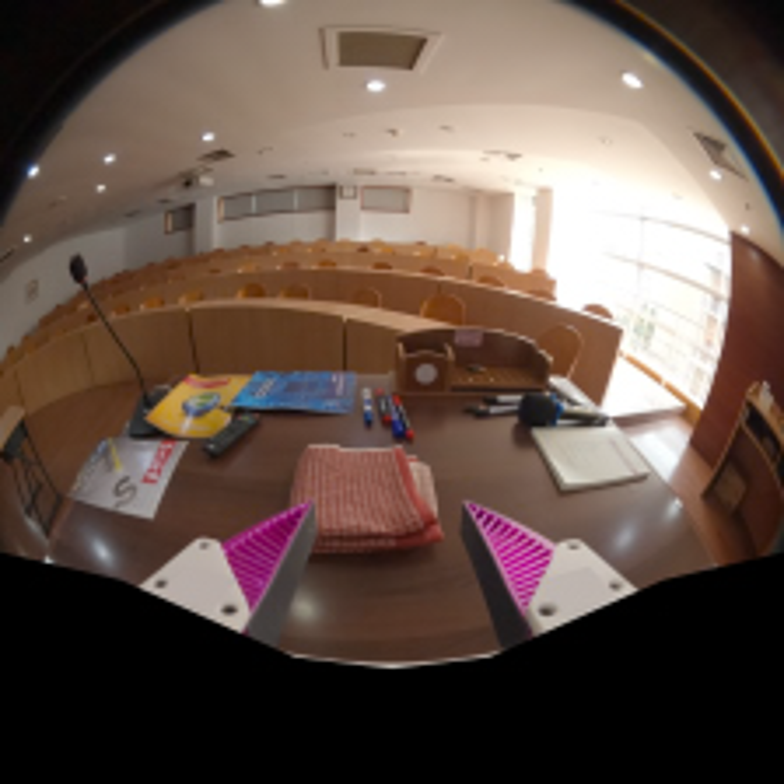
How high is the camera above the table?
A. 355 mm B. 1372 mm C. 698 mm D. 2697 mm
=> A
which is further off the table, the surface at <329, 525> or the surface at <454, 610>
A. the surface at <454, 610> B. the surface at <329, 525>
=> B
